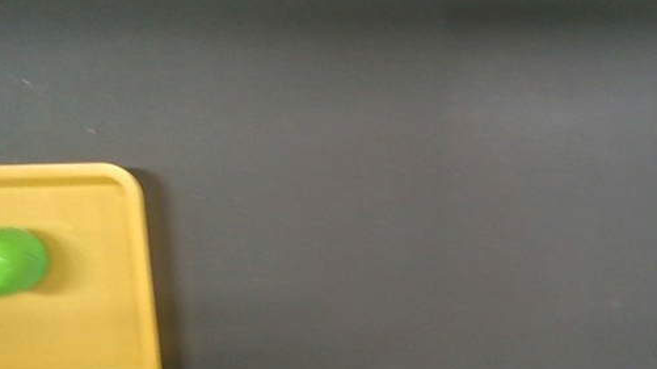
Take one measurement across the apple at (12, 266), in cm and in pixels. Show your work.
Real size ≈ 7.2 cm
Edge pixels: (12, 227), (12, 293)
Size in pixels = 293 - 227 = 66 px
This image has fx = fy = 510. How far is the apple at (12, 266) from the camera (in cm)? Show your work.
Depth = focal length · real size / size in pixels = 510 · 7.2 / 66 = 55.6 cm
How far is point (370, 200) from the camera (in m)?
0.574
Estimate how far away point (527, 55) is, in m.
0.553
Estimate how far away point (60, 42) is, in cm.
53.8
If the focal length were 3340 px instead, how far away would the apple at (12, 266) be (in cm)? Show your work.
Depth = focal length · real size / size in pixels = 3340 · 7.2 / 66 = 364.4 cm
